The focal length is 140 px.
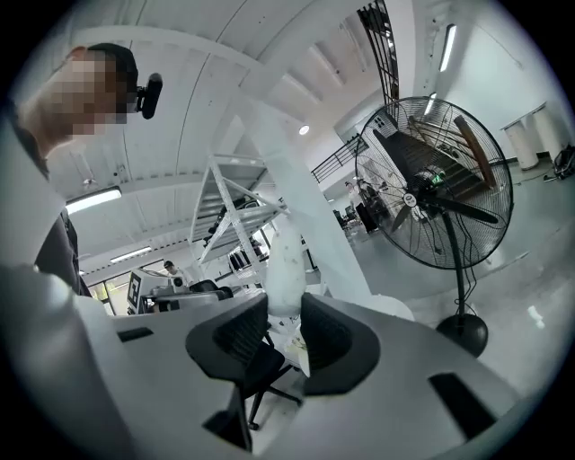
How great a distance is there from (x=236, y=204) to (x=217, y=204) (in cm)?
45.7

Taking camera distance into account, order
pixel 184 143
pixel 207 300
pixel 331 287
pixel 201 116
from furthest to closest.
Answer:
pixel 184 143, pixel 201 116, pixel 331 287, pixel 207 300

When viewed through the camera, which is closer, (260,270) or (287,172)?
(260,270)

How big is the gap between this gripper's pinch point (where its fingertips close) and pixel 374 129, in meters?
0.71

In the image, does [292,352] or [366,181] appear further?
[366,181]

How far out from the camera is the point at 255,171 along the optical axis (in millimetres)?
1246

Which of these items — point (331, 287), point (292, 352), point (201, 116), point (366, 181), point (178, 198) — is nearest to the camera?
point (292, 352)

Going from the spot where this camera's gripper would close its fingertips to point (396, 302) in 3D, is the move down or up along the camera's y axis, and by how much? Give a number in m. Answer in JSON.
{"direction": "down", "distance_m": 0.288}

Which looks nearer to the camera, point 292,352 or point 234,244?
point 292,352

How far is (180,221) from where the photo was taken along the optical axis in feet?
10.11

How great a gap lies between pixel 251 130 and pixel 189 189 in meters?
1.99

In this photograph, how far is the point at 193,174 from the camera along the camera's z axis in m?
1.97

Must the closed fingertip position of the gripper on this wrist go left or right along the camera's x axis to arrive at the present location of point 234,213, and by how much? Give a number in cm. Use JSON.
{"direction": "left", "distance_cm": 30.8}

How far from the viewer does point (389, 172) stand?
52.7 centimetres

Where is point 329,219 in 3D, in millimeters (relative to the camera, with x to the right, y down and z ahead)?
(315, -53, 1002)

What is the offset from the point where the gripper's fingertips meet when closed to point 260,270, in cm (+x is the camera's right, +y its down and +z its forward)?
(-14.6, 19.9, 63.3)

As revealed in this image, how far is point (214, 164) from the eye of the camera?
0.80 meters

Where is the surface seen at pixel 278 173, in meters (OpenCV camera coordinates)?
(-0.072, -0.422, 1.035)

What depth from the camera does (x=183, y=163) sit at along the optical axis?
1.66 m

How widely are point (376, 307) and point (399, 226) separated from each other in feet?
1.49

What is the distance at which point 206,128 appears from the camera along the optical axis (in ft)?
4.48

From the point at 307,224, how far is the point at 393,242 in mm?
597

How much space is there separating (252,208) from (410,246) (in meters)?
1.03

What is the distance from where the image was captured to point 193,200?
268.2 cm

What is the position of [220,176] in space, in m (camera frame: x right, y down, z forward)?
(-0.435, -0.324, 0.791)

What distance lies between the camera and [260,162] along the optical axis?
119.7 centimetres

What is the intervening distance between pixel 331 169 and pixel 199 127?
18.029ft
